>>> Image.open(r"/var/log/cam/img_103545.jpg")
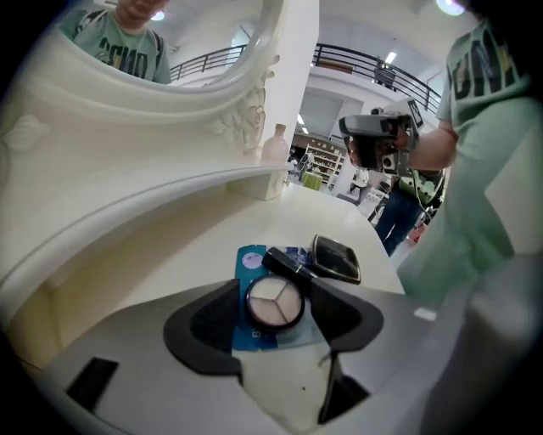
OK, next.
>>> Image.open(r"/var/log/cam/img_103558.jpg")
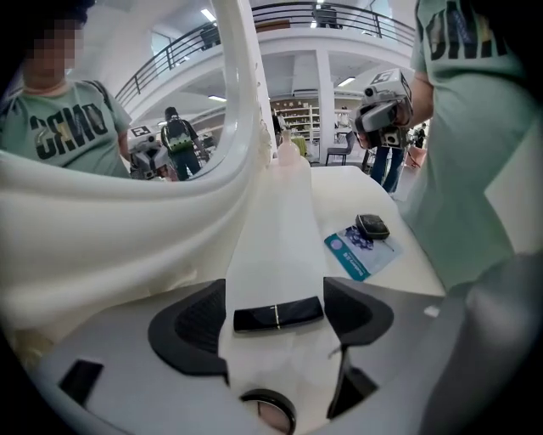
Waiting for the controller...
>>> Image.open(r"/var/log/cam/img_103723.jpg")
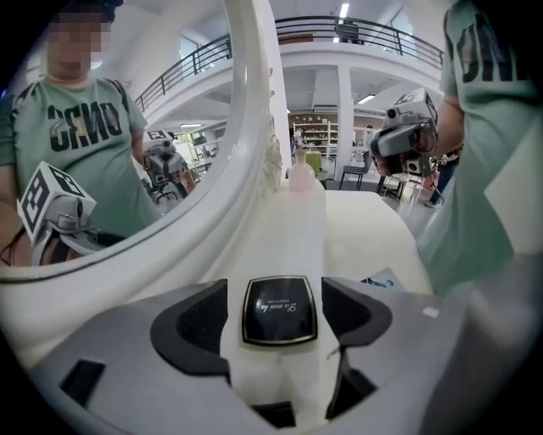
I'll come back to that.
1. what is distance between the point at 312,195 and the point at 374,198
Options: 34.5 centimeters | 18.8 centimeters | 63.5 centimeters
34.5 centimeters
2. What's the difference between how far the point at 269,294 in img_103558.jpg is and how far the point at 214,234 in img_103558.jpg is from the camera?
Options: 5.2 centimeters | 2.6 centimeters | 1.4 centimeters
2.6 centimeters
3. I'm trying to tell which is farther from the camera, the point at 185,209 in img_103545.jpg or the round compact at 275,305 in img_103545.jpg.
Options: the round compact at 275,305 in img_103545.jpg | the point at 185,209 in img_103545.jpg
the point at 185,209 in img_103545.jpg
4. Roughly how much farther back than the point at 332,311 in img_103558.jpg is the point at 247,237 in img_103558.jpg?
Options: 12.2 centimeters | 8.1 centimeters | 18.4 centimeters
12.2 centimeters
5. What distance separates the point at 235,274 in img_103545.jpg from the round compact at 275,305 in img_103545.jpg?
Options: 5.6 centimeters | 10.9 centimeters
5.6 centimeters
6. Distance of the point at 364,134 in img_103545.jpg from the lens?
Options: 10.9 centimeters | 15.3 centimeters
15.3 centimeters
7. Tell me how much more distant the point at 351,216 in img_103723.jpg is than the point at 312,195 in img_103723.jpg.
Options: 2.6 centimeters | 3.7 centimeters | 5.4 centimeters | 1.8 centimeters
5.4 centimeters
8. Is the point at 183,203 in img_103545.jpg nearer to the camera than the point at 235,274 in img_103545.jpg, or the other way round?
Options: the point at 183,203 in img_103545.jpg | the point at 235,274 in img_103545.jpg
the point at 235,274 in img_103545.jpg
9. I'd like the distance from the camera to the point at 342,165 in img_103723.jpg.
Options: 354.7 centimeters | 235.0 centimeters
235.0 centimeters
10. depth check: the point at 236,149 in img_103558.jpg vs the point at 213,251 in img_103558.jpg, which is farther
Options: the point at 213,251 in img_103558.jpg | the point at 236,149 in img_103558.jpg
the point at 236,149 in img_103558.jpg
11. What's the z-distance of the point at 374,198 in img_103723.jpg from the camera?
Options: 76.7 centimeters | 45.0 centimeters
45.0 centimeters
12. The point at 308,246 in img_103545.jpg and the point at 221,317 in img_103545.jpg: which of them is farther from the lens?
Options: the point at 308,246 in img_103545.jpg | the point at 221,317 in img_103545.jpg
the point at 308,246 in img_103545.jpg
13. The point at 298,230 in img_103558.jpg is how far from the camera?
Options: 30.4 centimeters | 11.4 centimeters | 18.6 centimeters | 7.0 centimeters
18.6 centimeters
